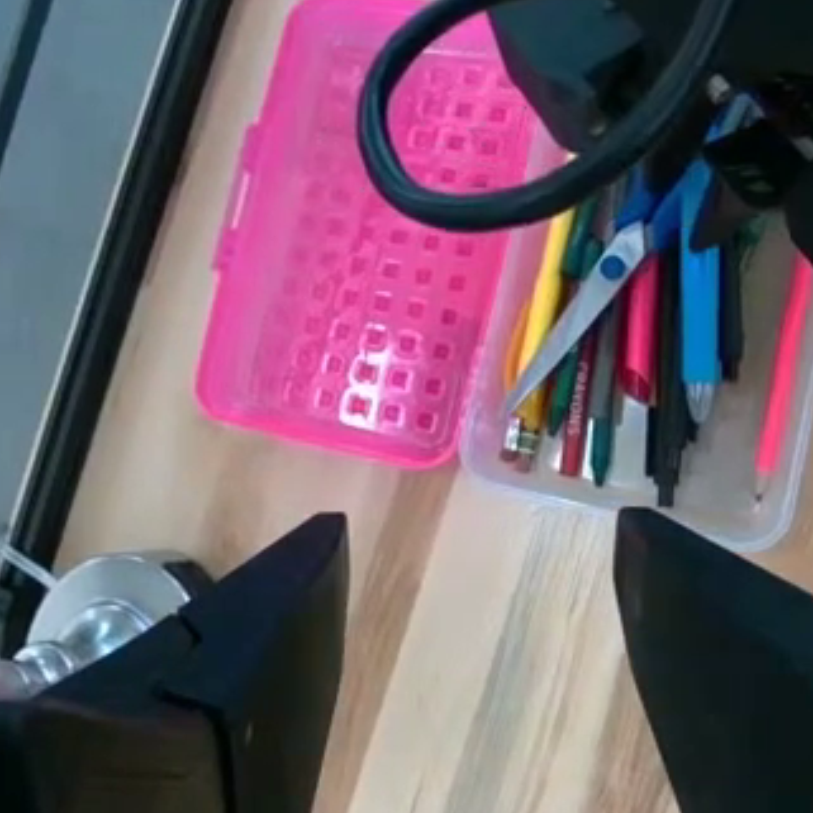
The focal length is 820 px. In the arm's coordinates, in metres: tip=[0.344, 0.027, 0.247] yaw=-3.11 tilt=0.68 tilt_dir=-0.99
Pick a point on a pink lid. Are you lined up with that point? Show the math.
Pink lid: pixel (358, 289)
Spot straight below the gripper: (678, 576)
Offset right in the image: about -0.144 m
Offset up in the image: about 0.142 m
Image right, in the arm's axes = (cos(yaw), sin(yaw)) = (cos(-3.11), sin(-3.11)) = (-1.000, -0.032)
Image up, in the arm's axes = (-sin(yaw), cos(yaw)) = (0.032, -1.000)
Move = offset right * image right + offset up * image up = -0.144 * (-1.000, -0.032) + 0.142 * (0.032, -1.000) = (0.149, -0.137) m
Goal = tip + move = (0.344, 0.027) + (0.149, -0.137) = (0.493, -0.110) m
Length of the move = sqrt(0.149^2 + (-0.137)^2) = 0.202 m
Lined up (within 0.02 m)? 0.202 >= 0.02, so no
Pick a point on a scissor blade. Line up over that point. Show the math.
Scissor blade: pixel (604, 282)
Spot straight below the gripper: (678, 576)
Offset right in the image: about -0.018 m
Offset up in the image: about 0.120 m
Image right, in the arm's axes = (cos(yaw), sin(yaw)) = (cos(-3.11), sin(-3.11)) = (-1.000, -0.032)
Image up, in the arm's axes = (-sin(yaw), cos(yaw)) = (0.032, -1.000)
Move = offset right * image right + offset up * image up = -0.018 * (-1.000, -0.032) + 0.120 * (0.032, -1.000) = (0.022, -0.119) m
Goal = tip + move = (0.344, 0.027) + (0.022, -0.119) = (0.366, -0.092) m
Length of the move = sqrt(0.022^2 + (-0.119)^2) = 0.121 m
Lined up to begin with (within 0.02 m)? 0.121 >= 0.02, so no
